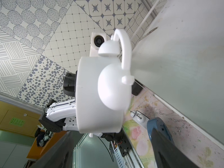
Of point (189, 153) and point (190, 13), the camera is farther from point (189, 153).
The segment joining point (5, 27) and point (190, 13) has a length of 30.2 inches.
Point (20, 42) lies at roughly 20.2 inches from the camera.
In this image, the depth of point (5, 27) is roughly 18.6 inches.
